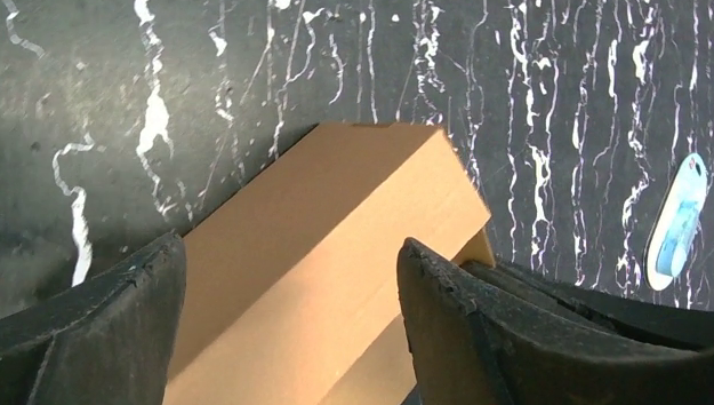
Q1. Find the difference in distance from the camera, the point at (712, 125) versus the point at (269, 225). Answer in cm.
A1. 42.6

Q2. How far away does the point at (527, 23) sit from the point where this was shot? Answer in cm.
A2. 39.8

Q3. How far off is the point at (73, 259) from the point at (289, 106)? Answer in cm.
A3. 13.6

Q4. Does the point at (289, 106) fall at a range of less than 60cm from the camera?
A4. Yes

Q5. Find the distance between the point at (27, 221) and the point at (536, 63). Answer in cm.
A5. 37.5

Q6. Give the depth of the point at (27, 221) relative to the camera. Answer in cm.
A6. 19.8

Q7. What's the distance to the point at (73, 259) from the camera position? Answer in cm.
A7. 21.2

